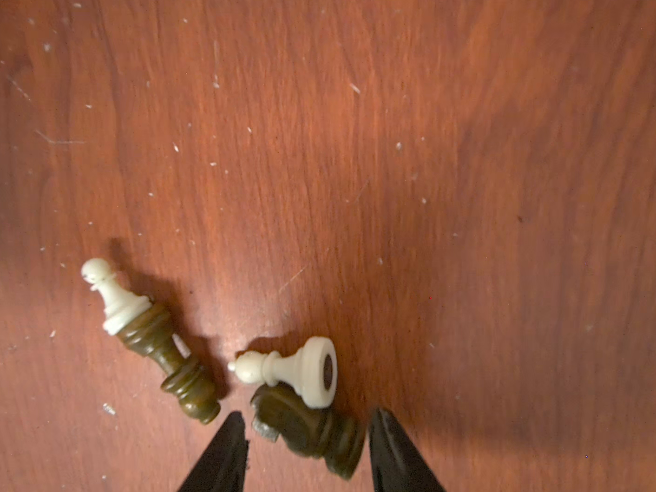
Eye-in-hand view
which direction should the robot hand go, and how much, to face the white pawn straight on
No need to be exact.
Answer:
left 7 centimeters and up 3 centimeters
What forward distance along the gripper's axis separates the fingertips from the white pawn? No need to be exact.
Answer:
3 centimeters
